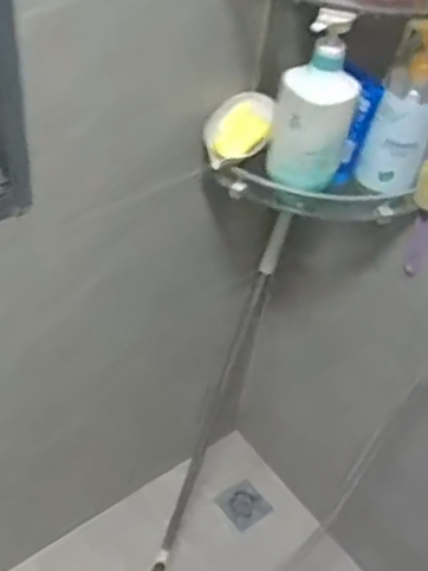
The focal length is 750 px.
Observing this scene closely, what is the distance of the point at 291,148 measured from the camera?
39.46 inches

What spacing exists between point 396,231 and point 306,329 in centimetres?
40.9

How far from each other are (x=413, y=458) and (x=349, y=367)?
0.193 metres

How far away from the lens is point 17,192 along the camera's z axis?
2.950 ft

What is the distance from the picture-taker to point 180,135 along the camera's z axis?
1.005m

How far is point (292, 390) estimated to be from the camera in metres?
1.537

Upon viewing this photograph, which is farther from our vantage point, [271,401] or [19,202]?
[271,401]

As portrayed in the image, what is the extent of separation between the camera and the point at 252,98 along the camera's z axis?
1038 millimetres

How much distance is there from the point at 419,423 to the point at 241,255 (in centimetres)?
41.4

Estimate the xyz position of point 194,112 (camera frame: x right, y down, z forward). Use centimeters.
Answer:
(-2.7, -22.4, 99.2)

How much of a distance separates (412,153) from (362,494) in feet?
2.317

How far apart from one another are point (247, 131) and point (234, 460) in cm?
104.8

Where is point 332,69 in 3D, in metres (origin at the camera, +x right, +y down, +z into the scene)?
(0.141, -0.258, 0.922)

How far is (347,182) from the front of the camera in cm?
115.1

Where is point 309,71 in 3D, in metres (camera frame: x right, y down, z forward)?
(0.114, -0.258, 0.932)

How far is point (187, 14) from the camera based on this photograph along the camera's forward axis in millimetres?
901

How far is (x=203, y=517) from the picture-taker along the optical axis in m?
1.728

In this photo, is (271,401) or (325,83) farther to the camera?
(271,401)

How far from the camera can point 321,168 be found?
102.5 centimetres

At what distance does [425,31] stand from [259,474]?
1.207 meters
